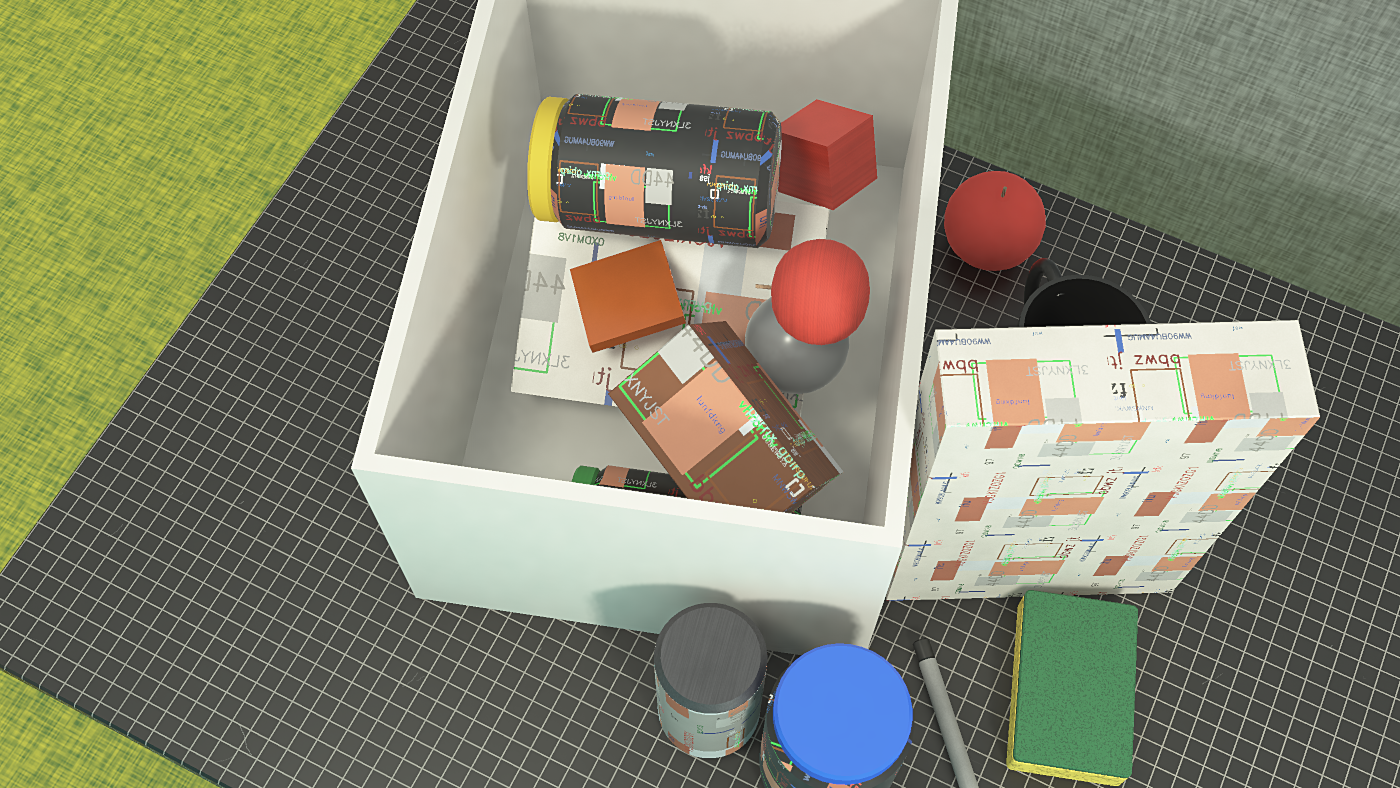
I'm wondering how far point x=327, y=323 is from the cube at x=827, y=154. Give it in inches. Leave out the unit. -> 15
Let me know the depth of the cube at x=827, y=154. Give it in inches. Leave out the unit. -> 40
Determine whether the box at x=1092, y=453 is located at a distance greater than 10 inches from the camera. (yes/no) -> yes
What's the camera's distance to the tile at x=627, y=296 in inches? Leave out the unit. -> 40
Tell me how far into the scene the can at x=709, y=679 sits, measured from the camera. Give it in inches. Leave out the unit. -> 36
